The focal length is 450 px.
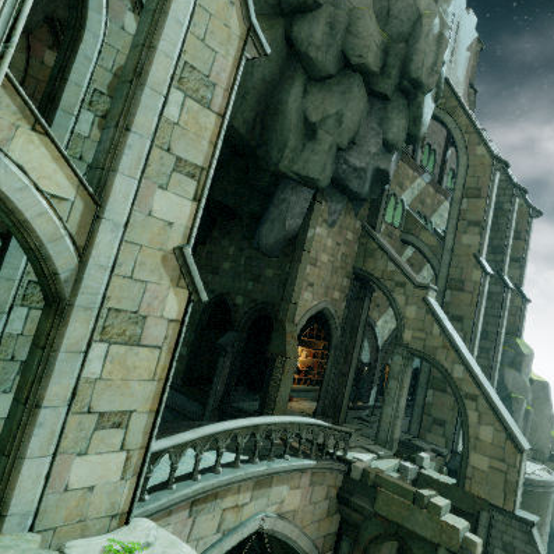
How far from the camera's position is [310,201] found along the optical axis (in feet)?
68.3

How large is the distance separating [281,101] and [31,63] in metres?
9.36

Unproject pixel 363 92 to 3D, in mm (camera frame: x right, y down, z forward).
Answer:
(4078, -8601, 19789)

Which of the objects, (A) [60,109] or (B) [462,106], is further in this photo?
(B) [462,106]

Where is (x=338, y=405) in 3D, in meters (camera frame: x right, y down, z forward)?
(3.20, 6.30, 22.56)

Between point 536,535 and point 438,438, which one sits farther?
point 438,438

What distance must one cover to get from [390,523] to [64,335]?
1248 cm

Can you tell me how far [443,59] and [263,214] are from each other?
11.5m

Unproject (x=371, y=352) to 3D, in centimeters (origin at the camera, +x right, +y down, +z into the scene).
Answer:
(562, 428, 2571)

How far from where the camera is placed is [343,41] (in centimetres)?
1899

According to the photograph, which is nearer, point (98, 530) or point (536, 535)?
point (98, 530)

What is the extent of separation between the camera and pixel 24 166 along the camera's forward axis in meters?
7.92

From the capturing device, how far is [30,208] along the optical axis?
8041mm

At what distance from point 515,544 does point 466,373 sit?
6.12 metres

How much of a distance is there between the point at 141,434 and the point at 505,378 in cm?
2402

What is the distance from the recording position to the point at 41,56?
16784 mm

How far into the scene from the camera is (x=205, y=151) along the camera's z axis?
10216mm

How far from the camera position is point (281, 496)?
1454 centimetres

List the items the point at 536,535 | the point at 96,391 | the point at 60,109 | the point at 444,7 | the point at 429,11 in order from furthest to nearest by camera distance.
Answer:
the point at 444,7, the point at 429,11, the point at 536,535, the point at 60,109, the point at 96,391

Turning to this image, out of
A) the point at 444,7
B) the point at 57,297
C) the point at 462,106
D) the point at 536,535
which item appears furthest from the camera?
the point at 462,106

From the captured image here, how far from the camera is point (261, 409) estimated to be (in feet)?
66.0

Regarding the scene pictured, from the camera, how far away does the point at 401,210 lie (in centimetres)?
2634

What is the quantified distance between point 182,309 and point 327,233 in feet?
40.2
